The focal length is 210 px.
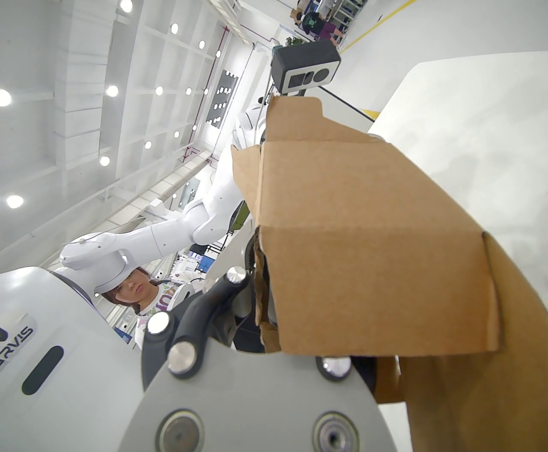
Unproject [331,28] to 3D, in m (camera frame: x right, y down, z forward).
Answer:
(1.048, -3.200, 3.336)

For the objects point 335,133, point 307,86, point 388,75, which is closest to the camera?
point 335,133

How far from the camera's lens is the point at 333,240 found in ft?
0.217

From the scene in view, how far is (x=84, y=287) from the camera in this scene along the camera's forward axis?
1.326 ft

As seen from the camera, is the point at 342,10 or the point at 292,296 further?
the point at 342,10

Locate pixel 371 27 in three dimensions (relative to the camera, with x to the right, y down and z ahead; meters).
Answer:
(1.308, -2.412, 2.451)

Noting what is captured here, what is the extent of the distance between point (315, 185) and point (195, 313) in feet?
0.217

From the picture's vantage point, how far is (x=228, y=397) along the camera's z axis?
0.162 feet

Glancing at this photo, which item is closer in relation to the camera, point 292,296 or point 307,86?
point 292,296

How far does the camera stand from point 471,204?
215mm

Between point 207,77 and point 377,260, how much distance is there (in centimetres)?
765.9

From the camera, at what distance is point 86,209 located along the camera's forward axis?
440.3 cm

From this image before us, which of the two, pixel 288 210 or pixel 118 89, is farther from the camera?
pixel 118 89

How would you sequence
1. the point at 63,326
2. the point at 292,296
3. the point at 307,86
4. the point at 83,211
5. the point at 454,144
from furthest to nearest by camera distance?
the point at 83,211 > the point at 63,326 > the point at 454,144 > the point at 307,86 > the point at 292,296

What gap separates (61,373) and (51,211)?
17.484 feet

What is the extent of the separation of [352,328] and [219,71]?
294.46 inches

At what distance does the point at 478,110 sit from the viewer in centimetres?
24.3

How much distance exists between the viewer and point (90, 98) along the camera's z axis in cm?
365.7

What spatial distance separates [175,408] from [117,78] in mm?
5693

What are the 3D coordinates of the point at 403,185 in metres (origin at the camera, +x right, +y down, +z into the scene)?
(0.056, -0.012, 0.084)

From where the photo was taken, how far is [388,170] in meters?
0.094

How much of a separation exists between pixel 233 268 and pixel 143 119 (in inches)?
240.25

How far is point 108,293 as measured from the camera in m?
0.759
